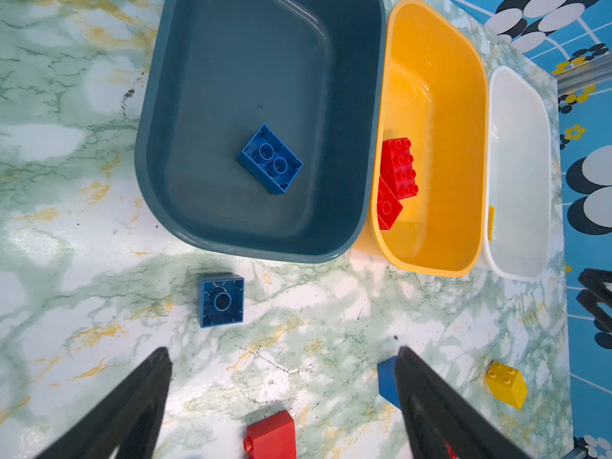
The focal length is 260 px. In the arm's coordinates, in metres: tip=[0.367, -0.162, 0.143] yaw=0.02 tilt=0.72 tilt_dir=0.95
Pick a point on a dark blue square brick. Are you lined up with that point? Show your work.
Dark blue square brick: pixel (220, 299)
Going straight down, the gripper lands at: (209, 298)
Offset right in the picture ≈ 0.009 m
Offset up in the picture ≈ -0.002 m
Picture right, in the arm's axes = (cos(yaw), sin(yaw)) = (cos(0.02), sin(0.02)) = (1.000, 0.020)
Picture up, in the arm's axes = (-sin(yaw), cos(yaw)) = (-0.020, 1.000)
Move = offset right · picture right + offset up · picture up = 0.009 · (1.000, 0.020) + (-0.002) · (-0.020, 1.000) = (0.009, -0.002) m
New position = tip + move = (0.367, -0.162) + (0.009, -0.002) = (0.376, -0.164) m
Length of the move = √(0.009² + (-0.002)²) = 0.009 m
Lined up (within 0.02 m)? 0.009 < 0.02, so yes
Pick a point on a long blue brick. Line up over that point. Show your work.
Long blue brick: pixel (269, 159)
Going straight down, the gripper lands at: (209, 298)
Offset right in the picture ≈ 0.045 m
Offset up in the picture ≈ 0.104 m
Picture right, in the arm's axes = (cos(yaw), sin(yaw)) = (cos(0.02), sin(0.02)) = (1.000, 0.020)
Picture up, in the arm's axes = (-sin(yaw), cos(yaw)) = (-0.020, 1.000)
Move = offset right · picture right + offset up · picture up = 0.045 · (1.000, 0.020) + 0.104 · (-0.020, 1.000) = (0.043, 0.105) m
New position = tip + move = (0.367, -0.162) + (0.043, 0.105) = (0.410, -0.057) m
Length of the move = √(0.043² + 0.105²) = 0.113 m
Lined up to begin with (within 0.02 m)? 0.113 ≥ 0.02, so no
